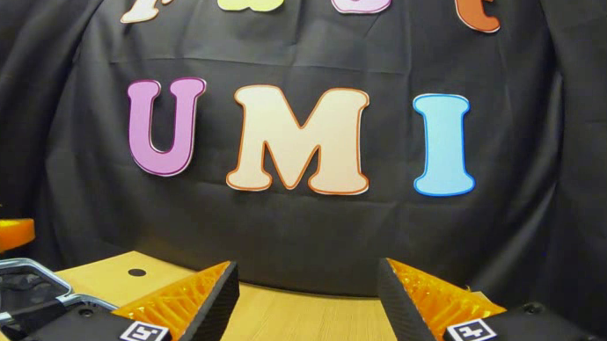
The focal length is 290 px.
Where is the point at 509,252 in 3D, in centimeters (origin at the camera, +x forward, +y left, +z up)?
(69.4, -65.6, -32.9)

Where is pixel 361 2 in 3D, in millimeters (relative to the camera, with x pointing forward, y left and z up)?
(722, -181, 597)

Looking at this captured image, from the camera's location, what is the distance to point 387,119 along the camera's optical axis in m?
0.712

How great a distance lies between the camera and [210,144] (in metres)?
0.735

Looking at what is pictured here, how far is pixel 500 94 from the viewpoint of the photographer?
0.664 m

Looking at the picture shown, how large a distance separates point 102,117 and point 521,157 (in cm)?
135.3

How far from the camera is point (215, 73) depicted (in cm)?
73.3

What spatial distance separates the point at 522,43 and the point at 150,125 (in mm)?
1255

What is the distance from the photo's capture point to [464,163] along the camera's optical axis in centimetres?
68.1

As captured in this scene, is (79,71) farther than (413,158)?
Yes

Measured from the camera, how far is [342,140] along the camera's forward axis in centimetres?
71.6

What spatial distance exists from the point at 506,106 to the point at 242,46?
82.6 cm

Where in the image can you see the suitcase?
[10, 293]

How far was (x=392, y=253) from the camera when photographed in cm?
70.2

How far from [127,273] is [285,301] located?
0.476 m

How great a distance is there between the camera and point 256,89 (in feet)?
2.389

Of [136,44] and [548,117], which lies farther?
[136,44]
